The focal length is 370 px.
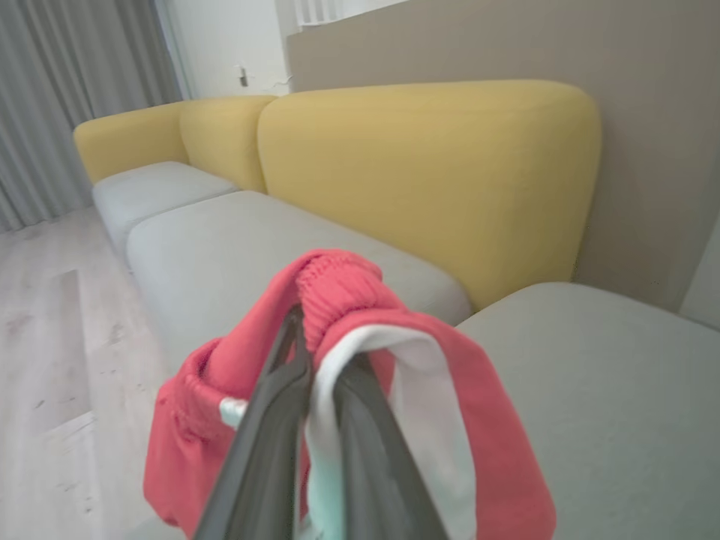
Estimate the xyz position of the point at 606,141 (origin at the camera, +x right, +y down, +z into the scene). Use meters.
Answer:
(0.516, -0.271, 0.831)

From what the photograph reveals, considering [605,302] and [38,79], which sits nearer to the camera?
[605,302]

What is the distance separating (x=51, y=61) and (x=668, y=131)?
11.809ft

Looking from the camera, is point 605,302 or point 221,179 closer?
point 605,302

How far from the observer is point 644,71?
74.1cm

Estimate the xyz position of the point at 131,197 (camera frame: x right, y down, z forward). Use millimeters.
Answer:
(-1044, -336, 1573)

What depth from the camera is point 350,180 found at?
3.479 ft

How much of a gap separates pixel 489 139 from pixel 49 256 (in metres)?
2.503

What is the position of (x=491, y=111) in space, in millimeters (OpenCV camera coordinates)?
(240, -292, 714)

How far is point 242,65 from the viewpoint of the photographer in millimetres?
2003

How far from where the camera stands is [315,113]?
1.145m

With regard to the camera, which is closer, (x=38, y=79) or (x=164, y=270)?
(x=164, y=270)

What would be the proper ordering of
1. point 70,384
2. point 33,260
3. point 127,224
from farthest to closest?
1. point 33,260
2. point 127,224
3. point 70,384

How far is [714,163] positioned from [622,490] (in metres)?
0.659

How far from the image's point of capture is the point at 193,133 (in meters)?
2.099

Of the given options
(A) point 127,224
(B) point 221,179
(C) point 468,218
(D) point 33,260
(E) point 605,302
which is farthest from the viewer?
(D) point 33,260

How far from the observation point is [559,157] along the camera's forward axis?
0.714 metres

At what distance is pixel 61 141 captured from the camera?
264.1 cm

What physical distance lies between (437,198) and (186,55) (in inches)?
108.85

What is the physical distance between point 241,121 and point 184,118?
927 millimetres

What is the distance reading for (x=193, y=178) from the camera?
175.4 cm

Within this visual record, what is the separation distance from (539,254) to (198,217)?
1.026m

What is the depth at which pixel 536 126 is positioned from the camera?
0.680 meters
